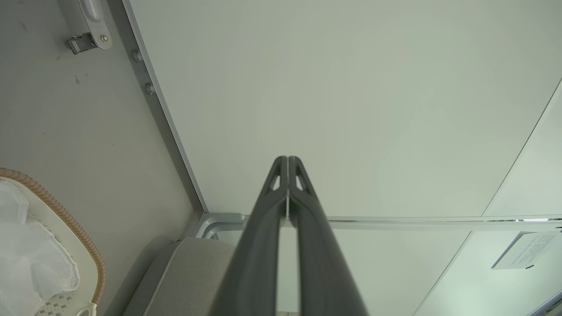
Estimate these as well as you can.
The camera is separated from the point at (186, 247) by 0.67 m.
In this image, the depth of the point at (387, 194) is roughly 0.76 m.
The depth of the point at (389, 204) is 0.79 m.
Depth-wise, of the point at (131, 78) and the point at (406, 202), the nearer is the point at (131, 78).
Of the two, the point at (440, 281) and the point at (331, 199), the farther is the point at (440, 281).
